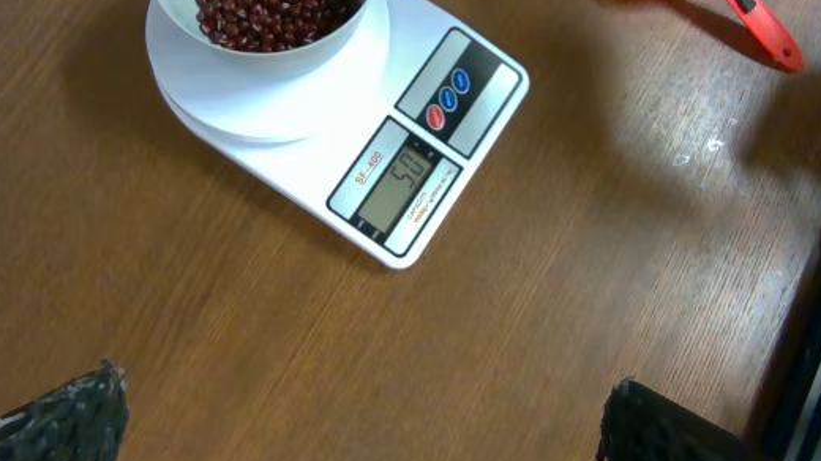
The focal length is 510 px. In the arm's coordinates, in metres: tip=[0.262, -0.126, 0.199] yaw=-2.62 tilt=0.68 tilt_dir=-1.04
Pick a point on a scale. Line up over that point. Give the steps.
Scale: pixel (367, 134)
Where the gripper would land: (373, 360)
Gap right in the image ~ -0.005 m
Gap up in the image ~ 0.130 m
Image right, in the arm's axes = (cos(yaw), sin(yaw)) = (cos(-2.62), sin(-2.62)) = (-0.867, -0.498)
Image up, in the arm's axes = (-sin(yaw), cos(yaw)) = (0.498, -0.867)
Move = gap right * image right + gap up * image up = -0.005 * (-0.867, -0.498) + 0.130 * (0.498, -0.867) = (0.069, -0.110) m
Goal = tip + move = (0.262, -0.126) + (0.069, -0.110) = (0.331, -0.236) m
Length of the move = sqrt(0.069**2 + (-0.110)**2) = 0.130 m
Already lined up (within 0.02 m)? 0.130 >= 0.02, so no
